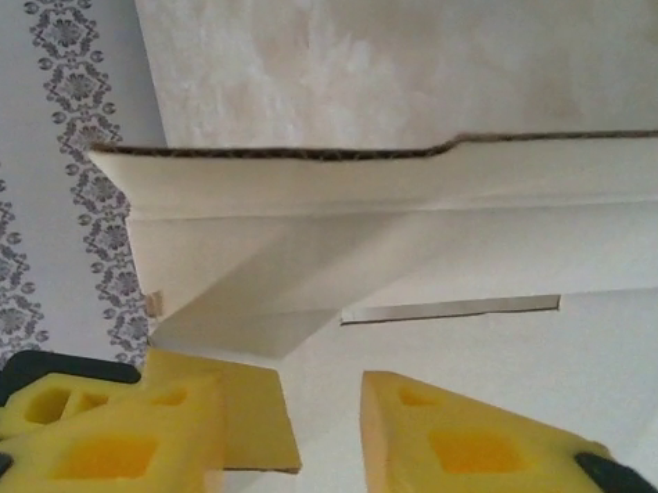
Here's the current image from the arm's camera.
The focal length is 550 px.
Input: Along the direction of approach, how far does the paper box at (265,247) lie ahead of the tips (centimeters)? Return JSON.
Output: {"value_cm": 1.5}
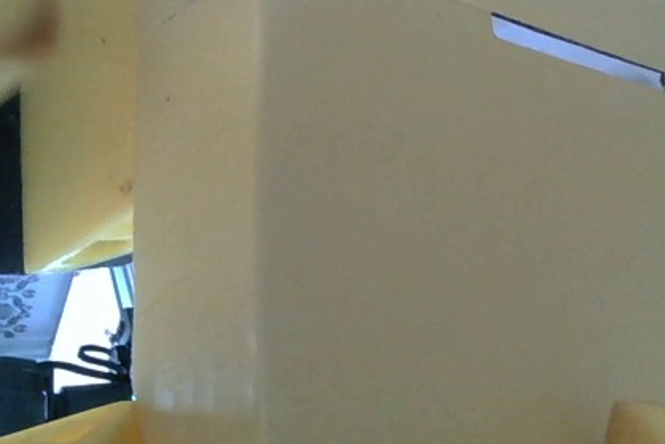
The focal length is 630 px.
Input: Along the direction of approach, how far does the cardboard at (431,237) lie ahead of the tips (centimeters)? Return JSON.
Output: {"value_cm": 0.9}
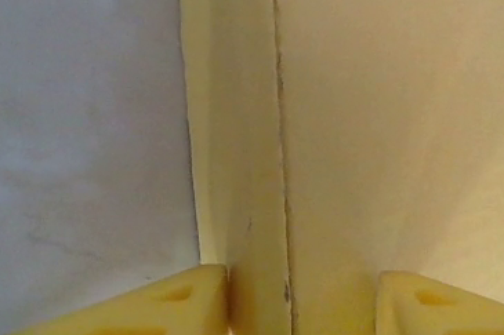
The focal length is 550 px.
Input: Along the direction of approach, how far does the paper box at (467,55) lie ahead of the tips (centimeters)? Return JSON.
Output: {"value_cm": 2.6}
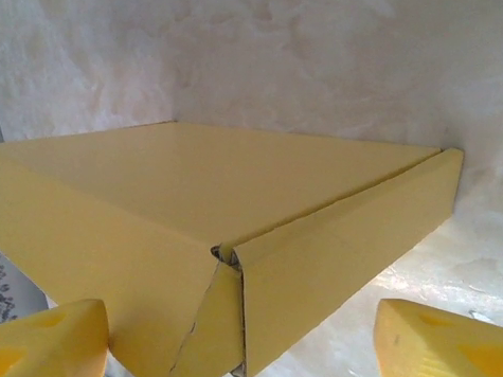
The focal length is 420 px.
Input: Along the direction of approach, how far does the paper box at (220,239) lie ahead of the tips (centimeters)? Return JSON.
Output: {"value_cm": 0.6}
